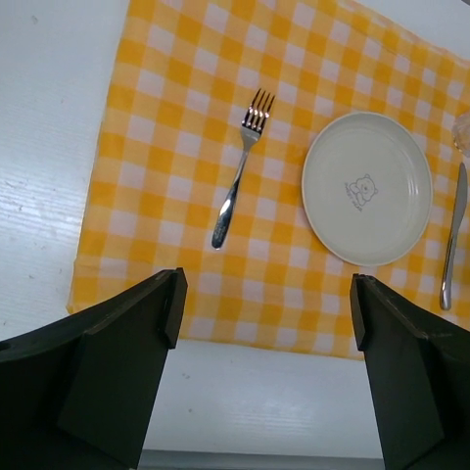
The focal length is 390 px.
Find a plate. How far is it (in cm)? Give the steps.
Pixel: (366, 175)
Opposite edges: (367, 113), (367, 265)
Size in the image = 265 - 113 = 152 px
Actual size ≈ 19.9 cm
Distance = focal length * actual size / size in the image = 390 * 19.9 / 152 = 51.1 cm
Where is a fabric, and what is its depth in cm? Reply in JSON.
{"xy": [195, 61], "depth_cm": 42.7}
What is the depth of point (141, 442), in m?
0.12
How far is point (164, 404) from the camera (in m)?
0.42
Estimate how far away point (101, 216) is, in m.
0.39
